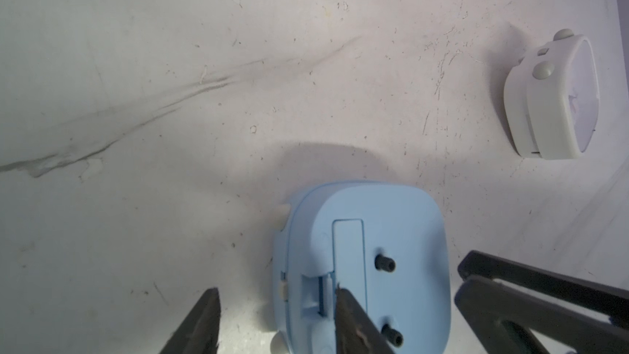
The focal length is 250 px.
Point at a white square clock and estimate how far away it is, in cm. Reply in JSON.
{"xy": [550, 99], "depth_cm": 19.9}
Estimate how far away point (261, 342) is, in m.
0.129
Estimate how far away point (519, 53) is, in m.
0.266
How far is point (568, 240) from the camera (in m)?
0.271
